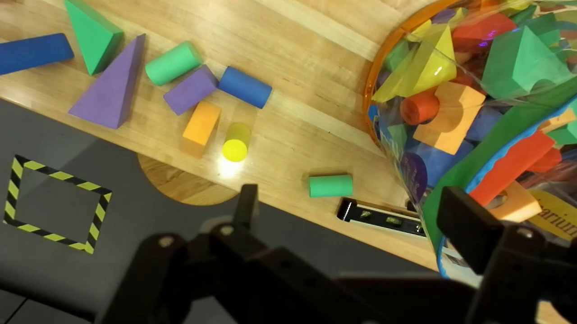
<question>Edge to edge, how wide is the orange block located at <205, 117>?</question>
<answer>About 4.0 centimeters</answer>
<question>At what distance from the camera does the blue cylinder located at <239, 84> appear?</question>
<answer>About 48.3 centimeters</answer>
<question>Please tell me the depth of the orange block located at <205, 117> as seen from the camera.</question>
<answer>About 52.2 centimeters</answer>
